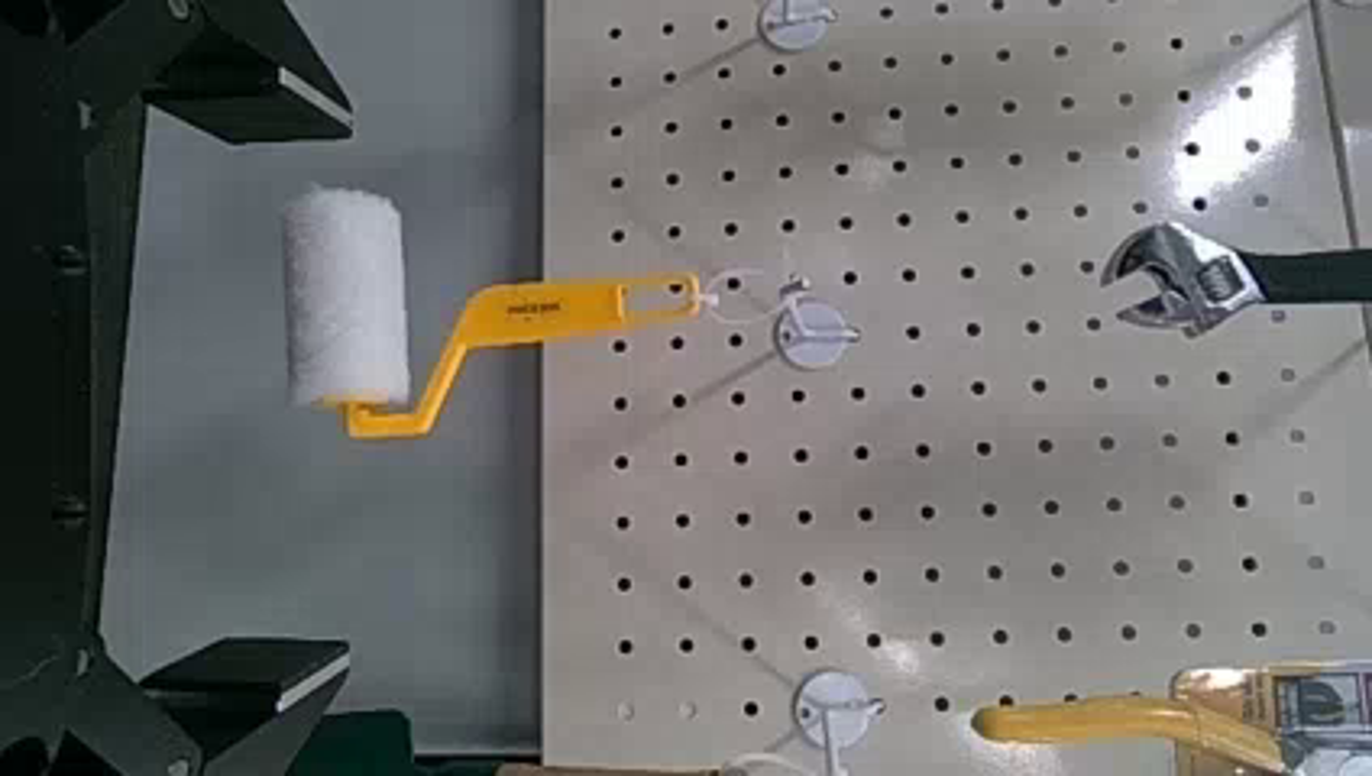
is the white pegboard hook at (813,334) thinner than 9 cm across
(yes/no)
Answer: yes
